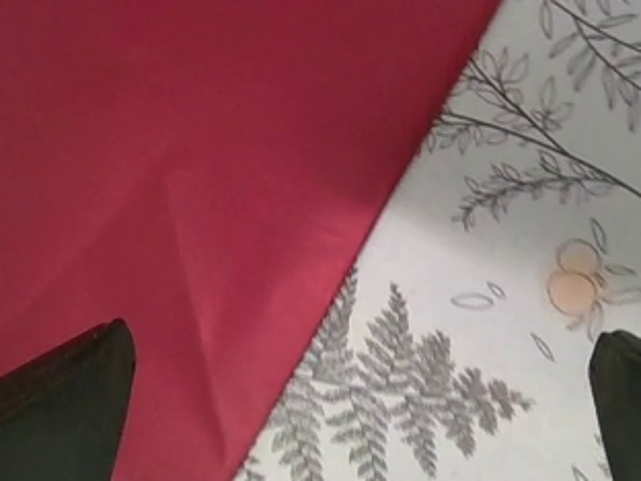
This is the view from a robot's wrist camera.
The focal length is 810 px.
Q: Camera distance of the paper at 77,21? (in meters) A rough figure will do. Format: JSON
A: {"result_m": 0.21}
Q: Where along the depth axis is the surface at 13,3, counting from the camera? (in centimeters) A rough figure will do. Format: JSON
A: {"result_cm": 22}
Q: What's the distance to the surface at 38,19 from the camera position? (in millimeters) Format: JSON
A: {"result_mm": 217}
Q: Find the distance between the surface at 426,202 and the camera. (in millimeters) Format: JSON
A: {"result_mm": 177}
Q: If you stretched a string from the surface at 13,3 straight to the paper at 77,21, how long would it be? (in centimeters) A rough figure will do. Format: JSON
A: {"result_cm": 2}
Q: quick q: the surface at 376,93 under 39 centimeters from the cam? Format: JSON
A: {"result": true}
